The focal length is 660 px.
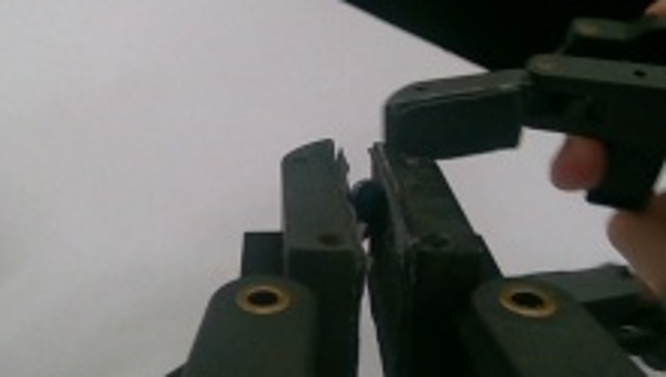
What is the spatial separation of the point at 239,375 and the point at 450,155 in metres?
0.13

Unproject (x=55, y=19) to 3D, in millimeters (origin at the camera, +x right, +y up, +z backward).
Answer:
(-178, 108, -407)

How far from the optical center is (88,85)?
363 mm

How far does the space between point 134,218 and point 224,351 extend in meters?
0.24

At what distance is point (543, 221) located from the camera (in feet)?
1.25

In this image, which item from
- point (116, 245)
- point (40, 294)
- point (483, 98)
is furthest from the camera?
point (116, 245)

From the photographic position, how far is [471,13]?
1.06m

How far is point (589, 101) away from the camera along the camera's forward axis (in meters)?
0.18

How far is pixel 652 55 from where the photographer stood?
20.0 centimetres

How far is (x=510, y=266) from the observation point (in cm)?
34.4

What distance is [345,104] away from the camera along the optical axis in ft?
1.39

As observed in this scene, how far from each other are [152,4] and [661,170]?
36.7 centimetres

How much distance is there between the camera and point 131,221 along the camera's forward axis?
292 millimetres

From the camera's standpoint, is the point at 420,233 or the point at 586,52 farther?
the point at 586,52

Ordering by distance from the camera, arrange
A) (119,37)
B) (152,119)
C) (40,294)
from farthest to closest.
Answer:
(119,37) > (152,119) > (40,294)

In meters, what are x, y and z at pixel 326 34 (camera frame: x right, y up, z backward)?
(-0.005, 0.116, -0.494)

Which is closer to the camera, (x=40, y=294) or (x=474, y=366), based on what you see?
(x=474, y=366)

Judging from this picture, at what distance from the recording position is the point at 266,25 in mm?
480

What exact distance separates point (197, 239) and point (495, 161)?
20.8cm

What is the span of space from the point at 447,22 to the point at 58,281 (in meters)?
0.94

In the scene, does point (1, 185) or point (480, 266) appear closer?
point (480, 266)

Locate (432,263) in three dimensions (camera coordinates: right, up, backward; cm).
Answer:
(1.2, -0.9, -8.2)

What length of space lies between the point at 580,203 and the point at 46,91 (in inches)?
12.50
